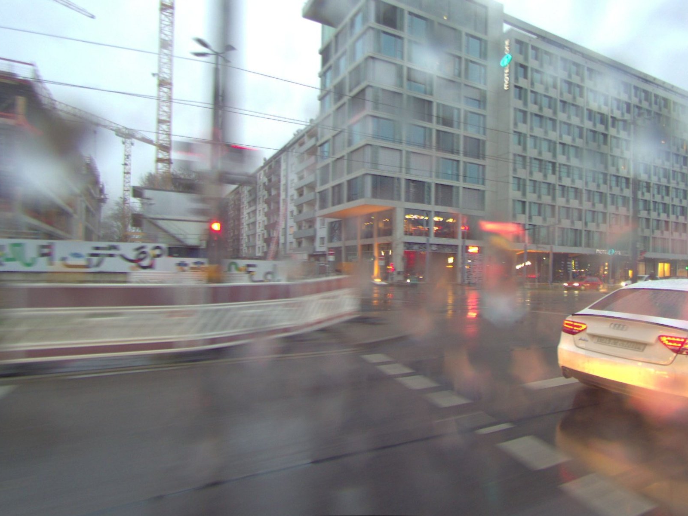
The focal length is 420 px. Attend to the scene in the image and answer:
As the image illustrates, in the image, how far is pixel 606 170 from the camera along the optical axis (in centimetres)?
6113

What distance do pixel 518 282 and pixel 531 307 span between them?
44.1m

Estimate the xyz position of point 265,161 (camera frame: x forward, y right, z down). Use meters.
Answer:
(7.11, -1.28, -1.53)

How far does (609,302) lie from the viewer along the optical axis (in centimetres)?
389

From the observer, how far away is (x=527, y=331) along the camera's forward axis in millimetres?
4486

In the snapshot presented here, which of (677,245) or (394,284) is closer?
(394,284)

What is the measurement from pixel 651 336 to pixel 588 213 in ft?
218

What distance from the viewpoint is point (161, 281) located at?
240 inches

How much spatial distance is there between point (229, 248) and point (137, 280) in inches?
52.6

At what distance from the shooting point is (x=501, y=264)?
54.6 meters

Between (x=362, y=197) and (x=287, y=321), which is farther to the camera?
(x=362, y=197)

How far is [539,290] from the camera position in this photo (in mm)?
4352

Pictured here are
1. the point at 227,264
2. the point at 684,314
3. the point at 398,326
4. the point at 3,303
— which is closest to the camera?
the point at 684,314

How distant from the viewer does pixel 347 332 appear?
30.9ft

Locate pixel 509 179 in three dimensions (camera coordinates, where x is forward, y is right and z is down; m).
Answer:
(52.23, 20.90, -9.48)

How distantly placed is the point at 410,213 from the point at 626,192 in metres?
43.3

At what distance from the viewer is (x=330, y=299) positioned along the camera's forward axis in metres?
8.68

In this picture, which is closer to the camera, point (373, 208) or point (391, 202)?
point (391, 202)

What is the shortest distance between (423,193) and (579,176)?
2635cm

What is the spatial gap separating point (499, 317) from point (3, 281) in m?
9.72

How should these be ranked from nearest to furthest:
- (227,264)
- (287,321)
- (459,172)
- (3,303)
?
(3,303) → (227,264) → (287,321) → (459,172)

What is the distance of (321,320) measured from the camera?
7947 mm

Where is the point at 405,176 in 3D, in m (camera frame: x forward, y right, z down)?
(48.37, 7.13, -9.06)
